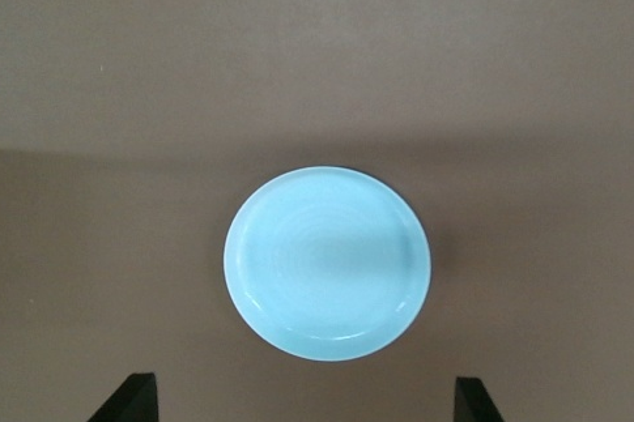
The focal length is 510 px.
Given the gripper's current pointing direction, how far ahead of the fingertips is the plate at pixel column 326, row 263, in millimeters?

302

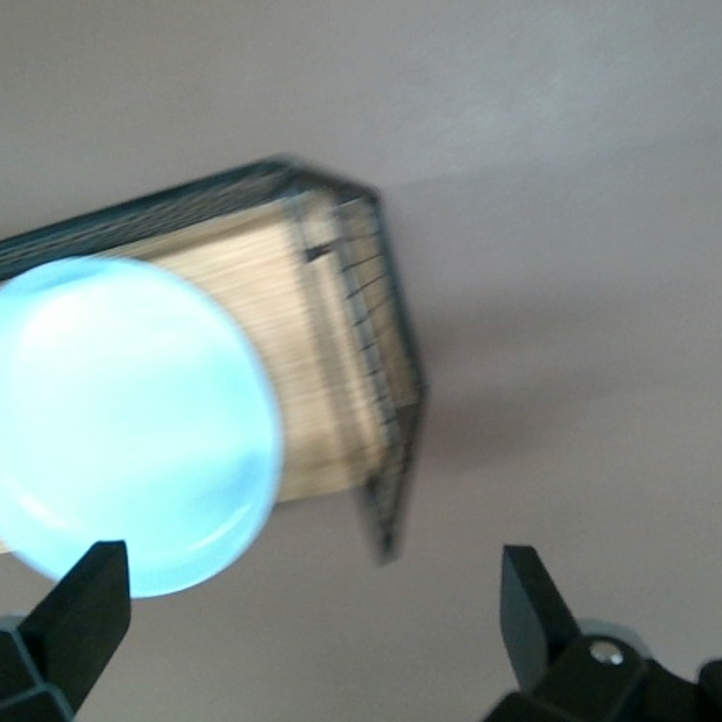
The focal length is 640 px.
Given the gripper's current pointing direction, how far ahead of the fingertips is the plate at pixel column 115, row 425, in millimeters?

184

